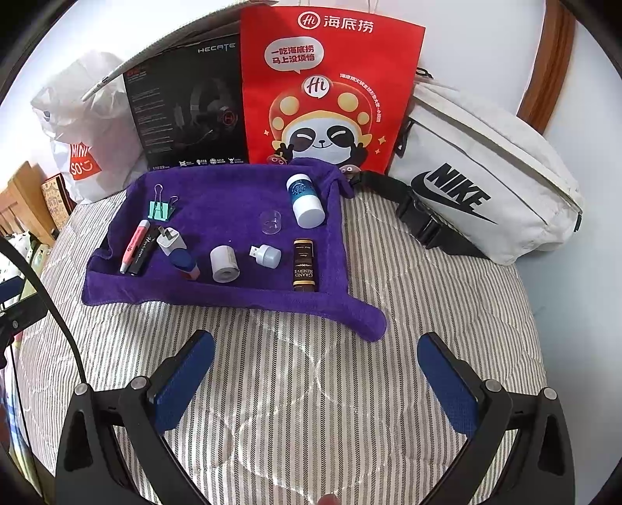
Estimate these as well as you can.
Query: Now find how far the black Hecate box at (187, 105) is from the red paper bag at (327, 86).
Result: 8.4 in
Query: Now find how far the green binder clip at (160, 210) is from the brown tube at (304, 265).
Result: 9.2 in
Query: Now find how far the purple towel at (249, 289) is from the USB plug light at (268, 255).
Result: 2.0 in
Query: Now find how far the surface at (158, 88) is from the white charger at (171, 242).
Result: 9.9 in
Query: Now find how far the black Horizon case at (143, 255) is from the blue-white bottle at (305, 200).
Result: 8.9 in
Query: Now find how far the white cylinder at (224, 263) is from the white Nike pouch at (478, 179).
Result: 13.3 in
